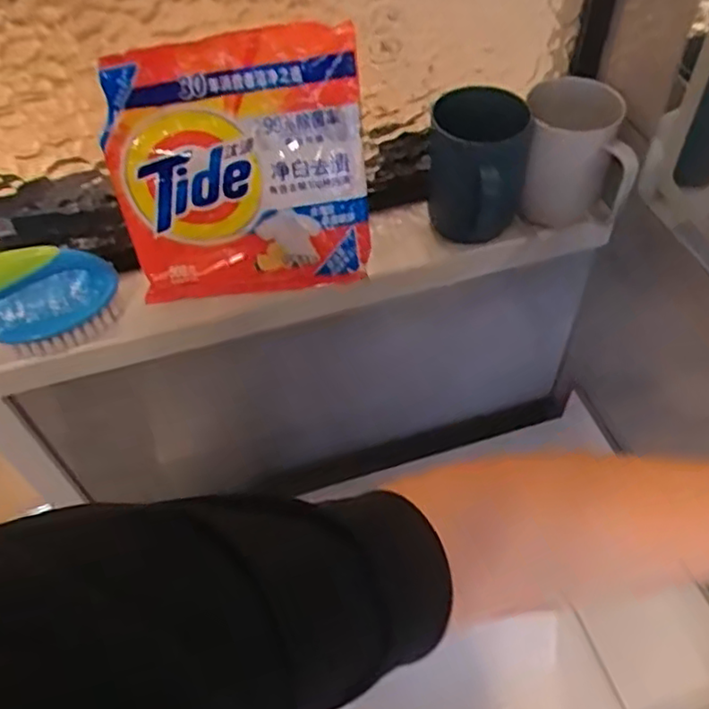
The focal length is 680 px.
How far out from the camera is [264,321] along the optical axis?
58.8 centimetres

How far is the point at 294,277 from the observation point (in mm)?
575

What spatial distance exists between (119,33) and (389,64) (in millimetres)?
193

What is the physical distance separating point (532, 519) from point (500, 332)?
17.16 inches

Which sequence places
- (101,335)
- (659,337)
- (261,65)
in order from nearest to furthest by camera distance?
(261,65) < (101,335) < (659,337)

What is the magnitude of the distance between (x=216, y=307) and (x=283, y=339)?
0.260ft

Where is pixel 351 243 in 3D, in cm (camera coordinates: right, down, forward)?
(-0.3, -9.1, 55.6)

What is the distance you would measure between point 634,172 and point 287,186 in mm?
277

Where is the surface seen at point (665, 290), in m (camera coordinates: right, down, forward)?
(0.329, -0.068, 0.718)

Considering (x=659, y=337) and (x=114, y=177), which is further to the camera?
(x=659, y=337)

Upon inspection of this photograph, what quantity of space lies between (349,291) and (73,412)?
0.277 m

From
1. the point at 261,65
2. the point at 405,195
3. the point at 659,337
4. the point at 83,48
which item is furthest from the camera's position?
the point at 659,337

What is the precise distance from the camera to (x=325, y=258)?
1.852 feet

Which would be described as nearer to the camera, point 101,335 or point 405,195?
point 101,335

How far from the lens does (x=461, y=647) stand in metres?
0.732

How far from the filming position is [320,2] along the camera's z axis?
46.4cm

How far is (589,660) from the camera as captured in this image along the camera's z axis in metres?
0.715

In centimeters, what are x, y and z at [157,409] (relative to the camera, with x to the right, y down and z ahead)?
(-19.5, 5.4, 67.2)

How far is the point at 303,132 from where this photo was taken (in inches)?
20.29

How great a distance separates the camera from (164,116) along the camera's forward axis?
1.612 feet

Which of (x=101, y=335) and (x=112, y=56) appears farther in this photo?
(x=101, y=335)

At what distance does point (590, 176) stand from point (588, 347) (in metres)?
0.259

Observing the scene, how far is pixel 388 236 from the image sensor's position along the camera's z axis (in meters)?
0.627
